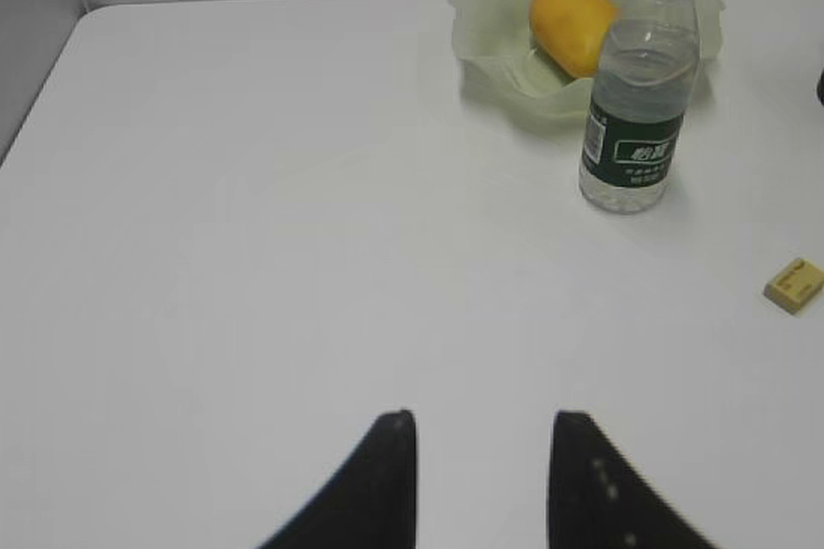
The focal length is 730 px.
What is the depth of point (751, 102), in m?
0.570
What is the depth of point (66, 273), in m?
0.461
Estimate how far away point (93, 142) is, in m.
0.545
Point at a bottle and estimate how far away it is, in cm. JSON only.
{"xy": [649, 56], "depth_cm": 41.2}
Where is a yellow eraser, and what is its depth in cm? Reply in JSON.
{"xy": [799, 280], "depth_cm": 43.8}
